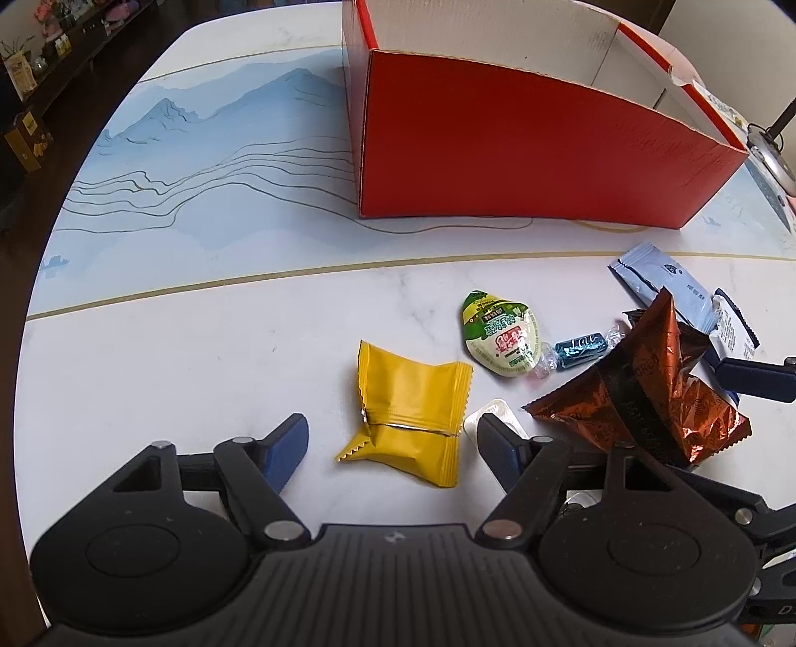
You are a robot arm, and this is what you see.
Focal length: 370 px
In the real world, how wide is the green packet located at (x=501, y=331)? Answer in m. I'd estimate 0.041 meters.
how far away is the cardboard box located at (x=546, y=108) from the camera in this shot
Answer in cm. Estimated at 14.0 centimeters.
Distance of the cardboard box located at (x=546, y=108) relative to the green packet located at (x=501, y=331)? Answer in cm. Estimated: 11.1 centimeters.
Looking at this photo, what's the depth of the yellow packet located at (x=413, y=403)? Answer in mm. Around 155 millimeters.
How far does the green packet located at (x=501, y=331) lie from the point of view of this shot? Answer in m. About 0.177 meters.
